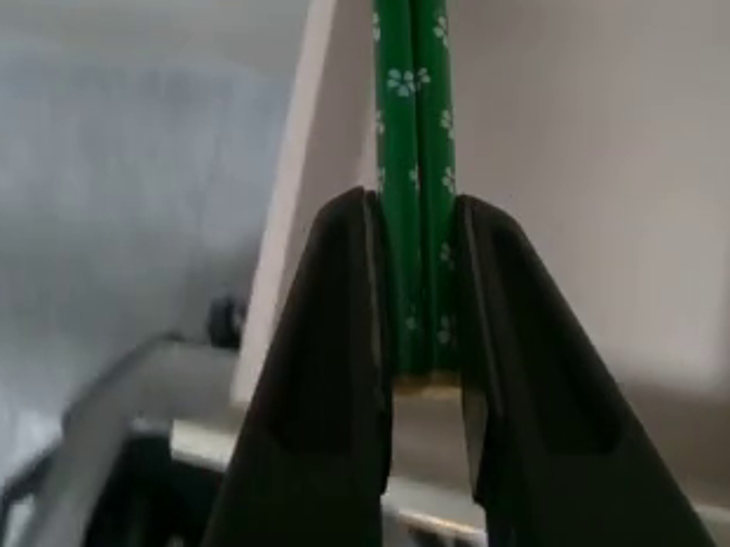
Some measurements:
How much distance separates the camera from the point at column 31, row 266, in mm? 1186 mm
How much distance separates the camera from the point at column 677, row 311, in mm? 624 mm
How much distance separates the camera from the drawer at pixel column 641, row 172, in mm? 634 mm
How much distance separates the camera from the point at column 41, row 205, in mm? 1189 mm
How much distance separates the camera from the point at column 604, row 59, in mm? 639 mm
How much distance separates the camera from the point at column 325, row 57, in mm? 535 mm
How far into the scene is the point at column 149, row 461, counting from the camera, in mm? 884 mm
